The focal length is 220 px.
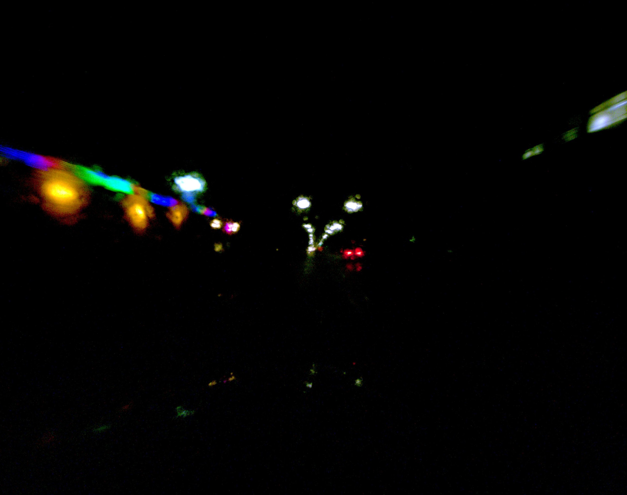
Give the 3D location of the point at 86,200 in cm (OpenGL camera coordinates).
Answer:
(-1048, 227, -1009)

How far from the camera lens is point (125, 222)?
12.4 metres

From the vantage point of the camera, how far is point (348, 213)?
2543 inches

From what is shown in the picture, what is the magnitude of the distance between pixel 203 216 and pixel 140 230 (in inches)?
269

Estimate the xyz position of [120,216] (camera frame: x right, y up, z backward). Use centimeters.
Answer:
(-1068, 186, -1212)

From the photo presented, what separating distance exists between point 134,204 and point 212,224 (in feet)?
18.5

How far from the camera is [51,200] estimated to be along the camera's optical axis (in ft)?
28.8

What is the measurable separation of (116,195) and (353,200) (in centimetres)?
2753

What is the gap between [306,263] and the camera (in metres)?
24.2

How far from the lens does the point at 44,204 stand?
28.1 feet

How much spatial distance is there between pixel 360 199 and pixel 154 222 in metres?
26.2

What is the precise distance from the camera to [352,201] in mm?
33510

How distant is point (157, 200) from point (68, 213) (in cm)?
558

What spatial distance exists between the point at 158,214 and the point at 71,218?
225 inches

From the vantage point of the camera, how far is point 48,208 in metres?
8.65

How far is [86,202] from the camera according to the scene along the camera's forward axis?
1026cm

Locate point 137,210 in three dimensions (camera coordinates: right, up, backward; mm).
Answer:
(-10496, 2316, -13045)

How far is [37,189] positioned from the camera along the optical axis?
328 inches
